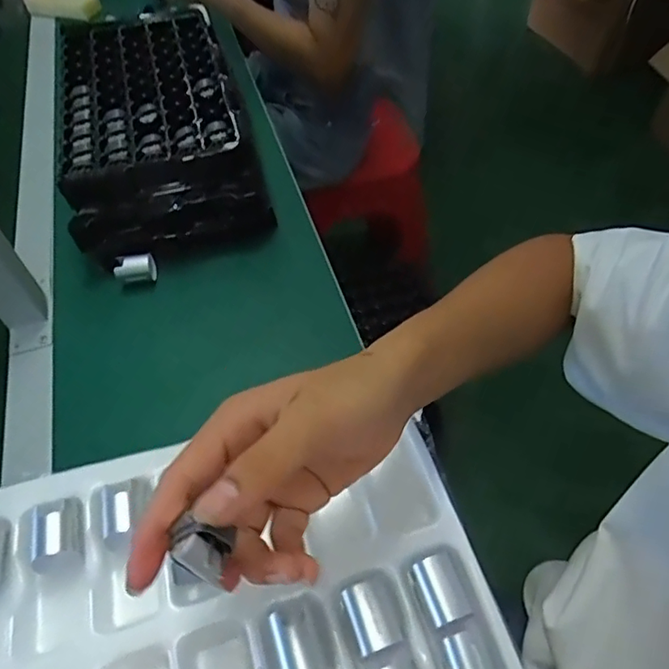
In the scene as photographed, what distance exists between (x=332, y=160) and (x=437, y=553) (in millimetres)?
865

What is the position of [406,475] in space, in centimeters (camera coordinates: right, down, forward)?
(5.0, 9.7, 37.6)

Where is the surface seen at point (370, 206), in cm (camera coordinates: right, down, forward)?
(7.3, -25.7, 110.3)

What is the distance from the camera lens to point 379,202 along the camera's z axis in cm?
109.8

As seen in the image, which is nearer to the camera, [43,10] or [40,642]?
[40,642]

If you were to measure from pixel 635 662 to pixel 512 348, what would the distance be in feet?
0.661

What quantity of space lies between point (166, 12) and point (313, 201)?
1.481ft

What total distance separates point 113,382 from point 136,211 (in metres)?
0.187

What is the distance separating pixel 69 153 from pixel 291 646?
22.87 inches

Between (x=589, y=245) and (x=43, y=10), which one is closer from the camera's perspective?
(x=589, y=245)

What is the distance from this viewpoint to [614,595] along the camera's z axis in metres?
0.338

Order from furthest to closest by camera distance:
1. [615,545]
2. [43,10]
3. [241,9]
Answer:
1. [43,10]
2. [241,9]
3. [615,545]

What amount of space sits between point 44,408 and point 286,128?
733 mm

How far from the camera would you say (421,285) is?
1018 millimetres

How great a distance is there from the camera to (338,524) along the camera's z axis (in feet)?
1.165

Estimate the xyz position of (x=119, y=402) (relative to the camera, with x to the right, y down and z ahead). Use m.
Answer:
(-0.216, 0.068, 0.555)

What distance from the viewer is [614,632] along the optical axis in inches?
13.20

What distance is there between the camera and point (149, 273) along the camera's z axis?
594mm

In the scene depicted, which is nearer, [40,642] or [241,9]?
[40,642]

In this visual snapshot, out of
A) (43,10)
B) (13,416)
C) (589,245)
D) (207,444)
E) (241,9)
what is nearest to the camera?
(207,444)

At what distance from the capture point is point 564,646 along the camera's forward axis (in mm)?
357

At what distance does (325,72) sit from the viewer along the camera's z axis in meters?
0.965

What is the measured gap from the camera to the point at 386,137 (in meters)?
1.156
